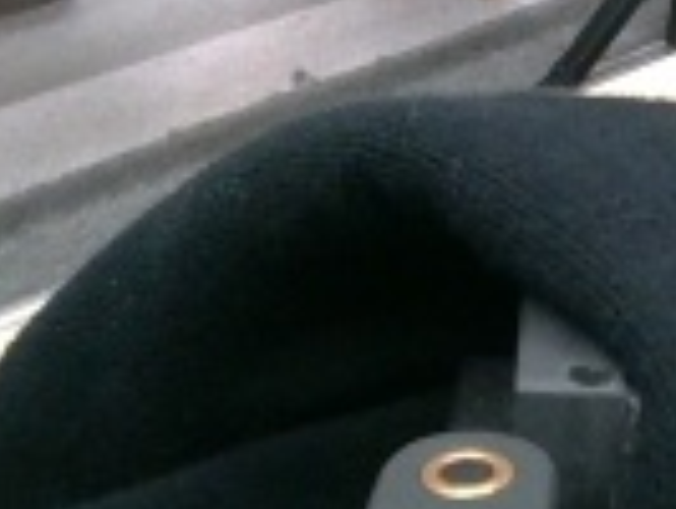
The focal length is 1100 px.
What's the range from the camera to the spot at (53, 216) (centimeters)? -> Looks like 157.5 cm.
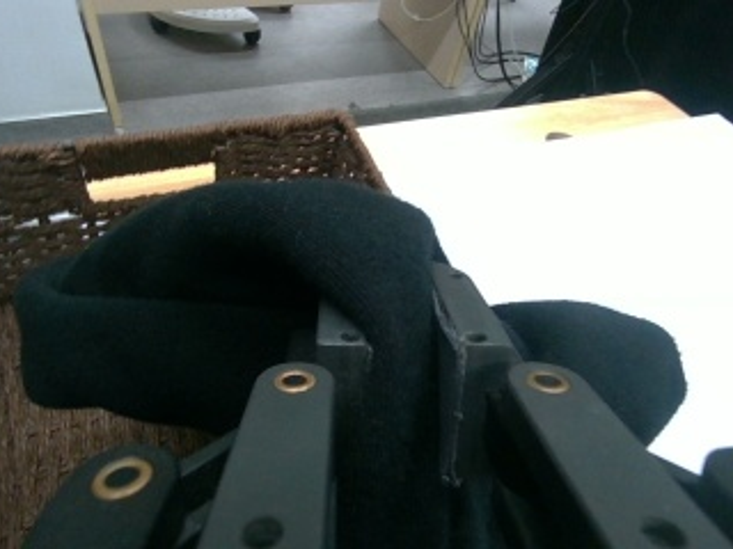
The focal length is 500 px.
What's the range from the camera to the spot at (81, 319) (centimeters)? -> Looks like 12.5 cm.
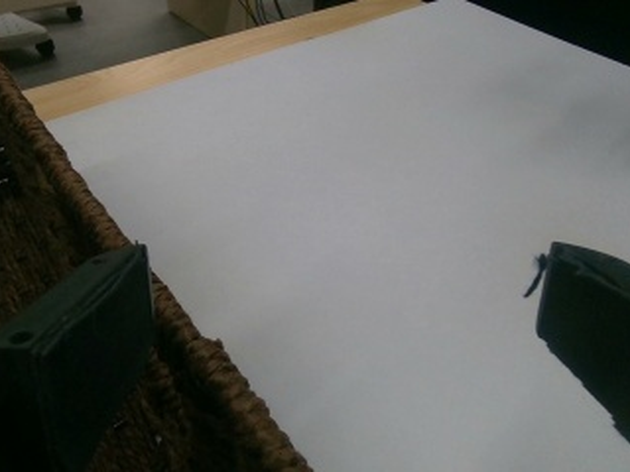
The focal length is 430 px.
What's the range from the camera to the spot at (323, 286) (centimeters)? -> Looks like 24.9 cm.
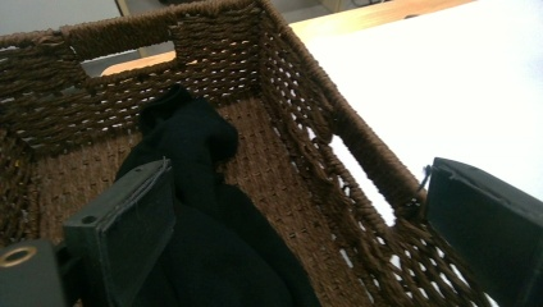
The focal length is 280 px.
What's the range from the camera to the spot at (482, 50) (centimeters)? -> Looks like 42.7 cm.
